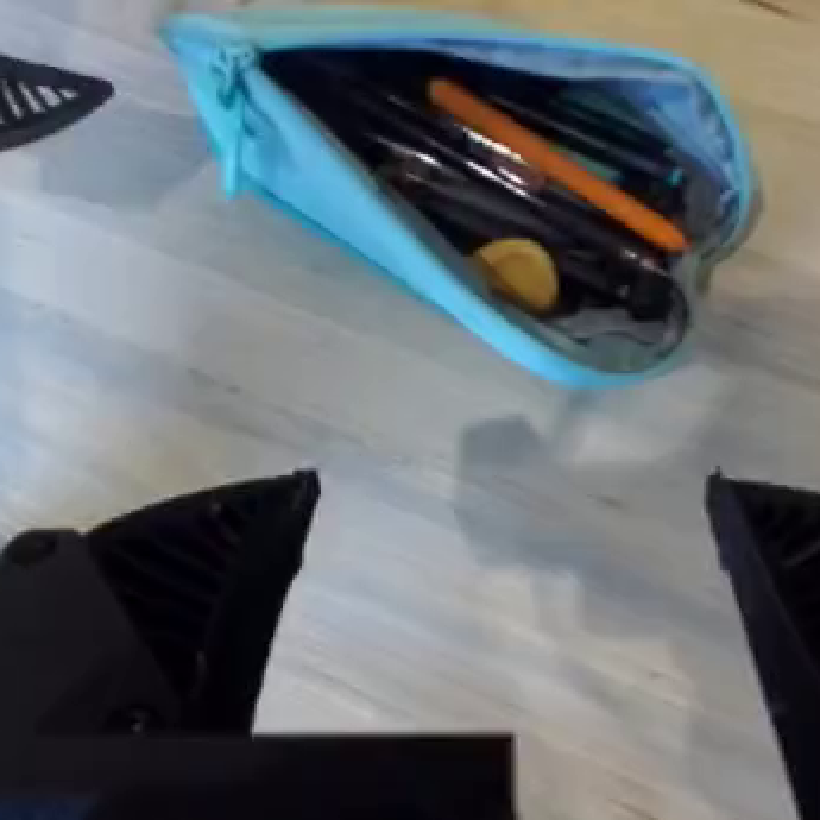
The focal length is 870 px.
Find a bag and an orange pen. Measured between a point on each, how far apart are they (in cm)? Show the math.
Bag: pixel (471, 191), depth ≈ 33.7 cm
Orange pen: pixel (552, 162), depth ≈ 32.4 cm
Offset in the image plane ≈ 3.1 cm
Depth offset = 33.7 − 32.4 = 1.3 cm
Straight-line distance = √(offset in the image plane² + depth offset²) = √(3.1² + 1.3²) = 3.4 cm
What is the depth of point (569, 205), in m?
0.332
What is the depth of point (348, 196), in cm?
29.1
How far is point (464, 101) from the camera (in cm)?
32.4
